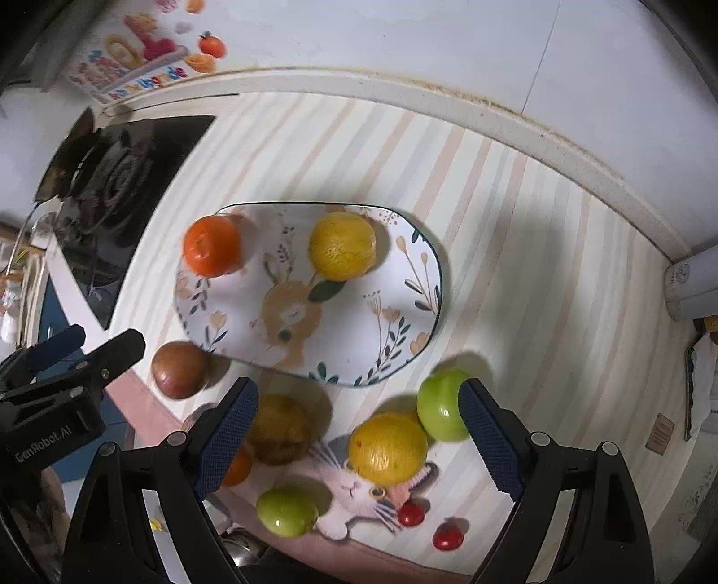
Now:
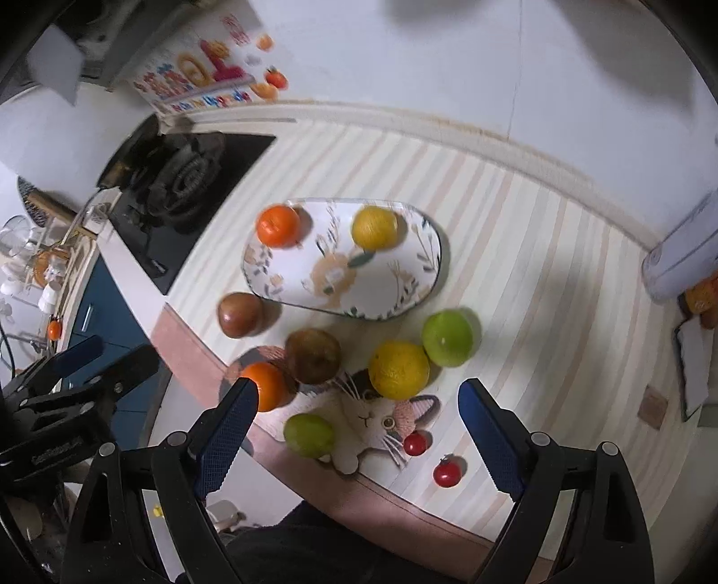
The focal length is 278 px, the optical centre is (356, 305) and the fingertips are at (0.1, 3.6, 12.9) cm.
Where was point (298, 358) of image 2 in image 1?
[257, 443]
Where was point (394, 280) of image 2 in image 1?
[374, 319]
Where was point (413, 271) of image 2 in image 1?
[401, 307]
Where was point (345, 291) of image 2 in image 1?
[308, 336]
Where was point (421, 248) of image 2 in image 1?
[411, 273]
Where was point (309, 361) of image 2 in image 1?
[272, 444]
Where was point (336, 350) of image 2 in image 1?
[303, 425]
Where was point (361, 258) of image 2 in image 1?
[325, 288]
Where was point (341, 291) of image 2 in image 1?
[302, 336]
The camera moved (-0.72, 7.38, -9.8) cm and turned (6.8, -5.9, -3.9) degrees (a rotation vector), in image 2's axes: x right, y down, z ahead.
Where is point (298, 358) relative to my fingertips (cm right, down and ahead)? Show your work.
Match in image 1: (257, 443)
Lens distortion: too large to triangulate
Estimated depth ≈ 28.7 cm
Right of the camera ≈ -6.2 cm
Down from the camera ≈ 5.6 cm
From the fingertips = (right, down, depth) - fingertips = (-6.2, 5.6, 28.7) - (0.1, 3.6, 12.9) = (-6.3, 2.0, 15.8) cm
Would closing now pinch that exact spot? no
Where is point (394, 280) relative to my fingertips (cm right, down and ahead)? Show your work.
Match in image 1: (374, 319)
Lens distortion: small
Without the rotation = (374, 319) rotated by (-6.8, 5.9, 3.9) degrees = (401, 355)
Parallax in y = 355 - 280 = 75 px
Pixels from centre = 355 - 305 = 50 px
Depth = (focal length × move down - pixels from centre × move ahead) / parallax = (278 × 7.38 - 50 × (-9.8)) / 75 = (2051.64 - (-490)) / 75 = 2541.64 / 75 = 33.9 cm
Right of the camera = (x - centre x) × depth / focal length = (394 - 356) × 33.9 / 278 = 4.6 cm
Down from the camera = (y - centre y) × depth / focal length = (280 - 305) × 33.9 / 278 = -3.0 cm
From the fingertips = (right, down, depth) - fingertips = (4.6, -3.0, 33.9) - (0.1, 3.6, 12.9) = (4.5, -6.6, 21.0) cm
Would closing now pinch that exact spot? no
